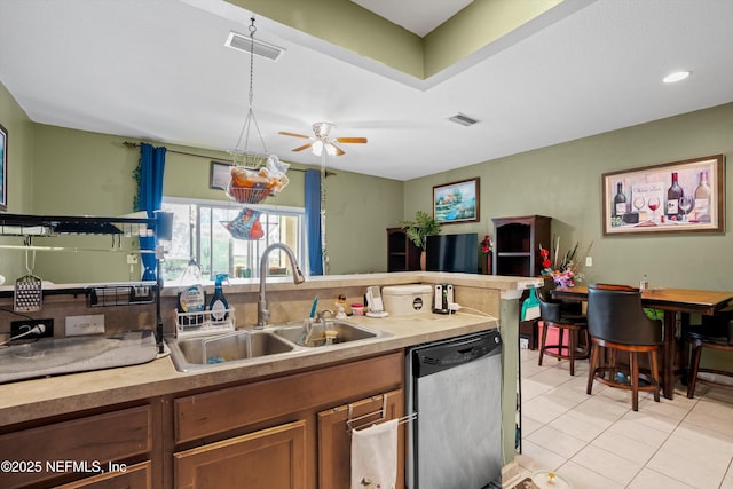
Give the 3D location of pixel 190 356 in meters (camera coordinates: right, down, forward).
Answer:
(-0.73, 0.46, 1.44)

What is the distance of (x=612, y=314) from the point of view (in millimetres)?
2775

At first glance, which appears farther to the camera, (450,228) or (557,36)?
(450,228)

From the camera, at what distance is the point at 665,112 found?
3504mm

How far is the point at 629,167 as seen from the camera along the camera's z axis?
387 cm

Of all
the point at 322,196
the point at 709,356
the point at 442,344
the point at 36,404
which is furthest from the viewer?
the point at 322,196

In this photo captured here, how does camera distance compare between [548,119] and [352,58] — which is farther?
[548,119]

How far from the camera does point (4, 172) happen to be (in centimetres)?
297

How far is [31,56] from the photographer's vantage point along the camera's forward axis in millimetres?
2529

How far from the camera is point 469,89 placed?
2.98 m

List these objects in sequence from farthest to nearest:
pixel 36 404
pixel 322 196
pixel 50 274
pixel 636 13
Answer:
1. pixel 322 196
2. pixel 50 274
3. pixel 636 13
4. pixel 36 404

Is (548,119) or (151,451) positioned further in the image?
(548,119)

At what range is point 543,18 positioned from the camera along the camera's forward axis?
1.89 meters

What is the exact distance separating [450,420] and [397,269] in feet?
16.3

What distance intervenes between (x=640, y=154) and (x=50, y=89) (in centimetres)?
582

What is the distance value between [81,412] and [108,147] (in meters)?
4.40

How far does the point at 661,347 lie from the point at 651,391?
0.39 m

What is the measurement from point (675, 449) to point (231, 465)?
2.69 metres

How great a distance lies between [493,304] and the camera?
191 centimetres

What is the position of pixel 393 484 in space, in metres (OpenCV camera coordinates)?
(0.11, 0.99, 1.43)

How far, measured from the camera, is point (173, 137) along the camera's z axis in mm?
4371

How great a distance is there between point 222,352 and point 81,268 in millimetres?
3775

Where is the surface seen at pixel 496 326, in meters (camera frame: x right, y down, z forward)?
(0.70, 0.44, 1.86)
